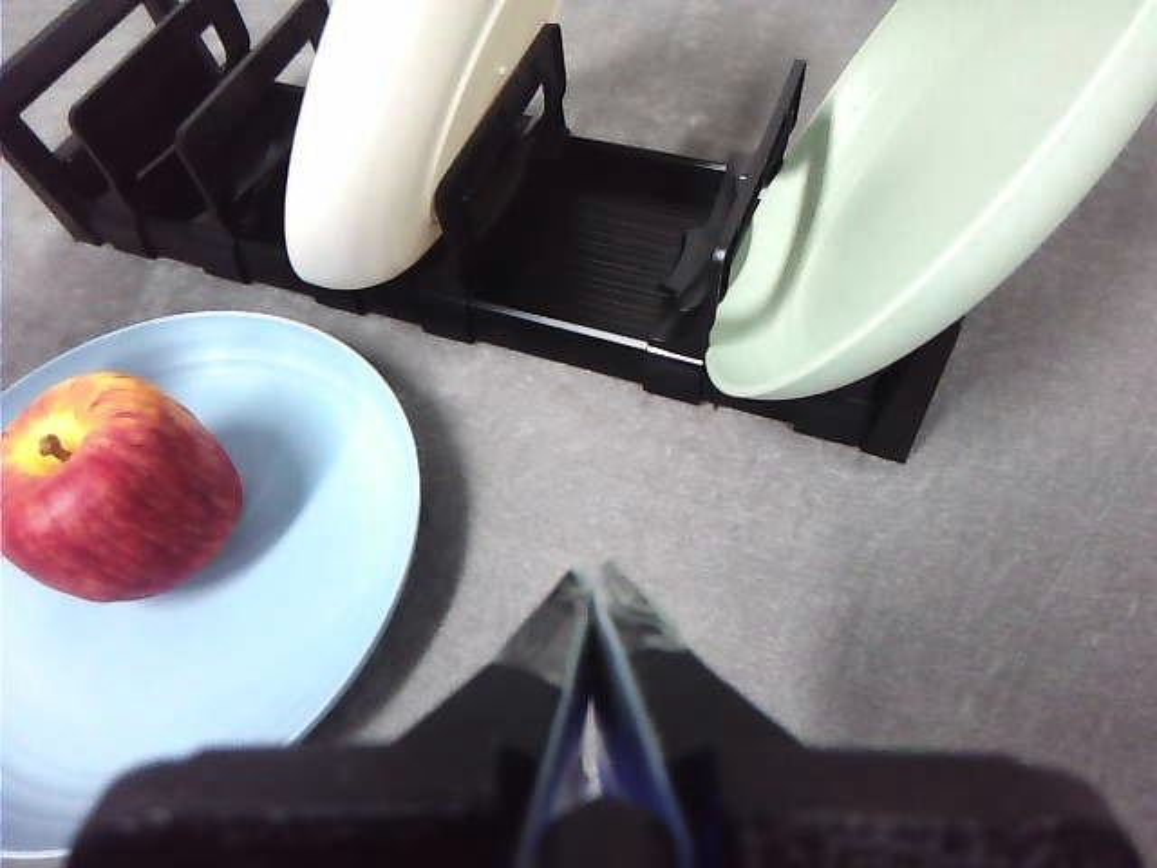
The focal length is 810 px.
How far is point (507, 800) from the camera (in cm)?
6.2
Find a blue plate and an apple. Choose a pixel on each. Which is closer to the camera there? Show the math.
Blue plate: at (235, 659), depth ~ 27.6 cm
Apple: at (122, 489), depth ~ 24.4 cm
Depths: 24.4 < 27.6
Answer: apple
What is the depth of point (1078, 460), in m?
0.287
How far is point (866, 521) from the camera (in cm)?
28.4
